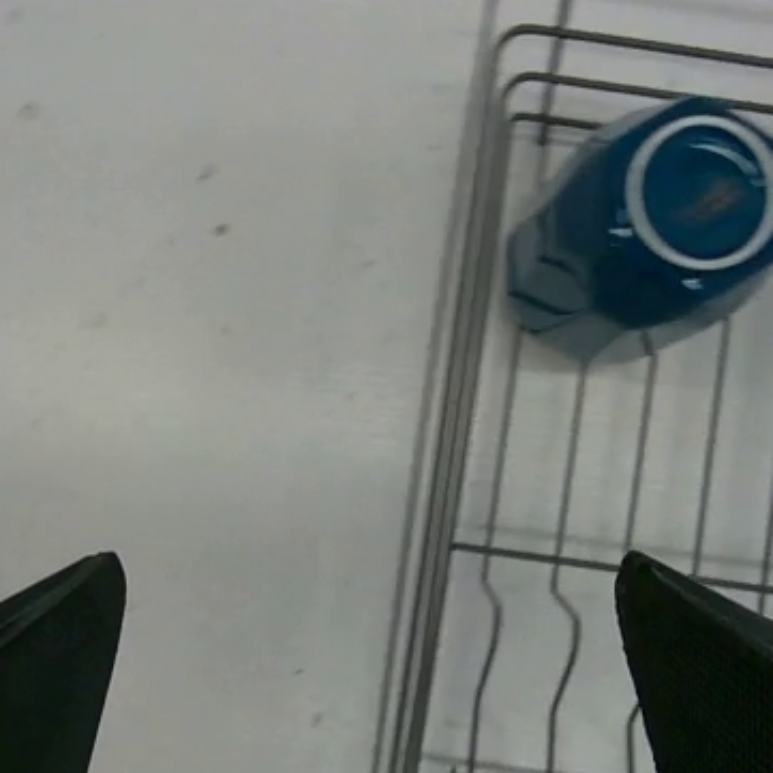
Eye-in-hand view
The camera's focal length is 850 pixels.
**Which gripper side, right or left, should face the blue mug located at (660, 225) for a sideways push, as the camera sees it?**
right

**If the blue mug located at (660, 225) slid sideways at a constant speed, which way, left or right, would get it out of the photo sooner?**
right

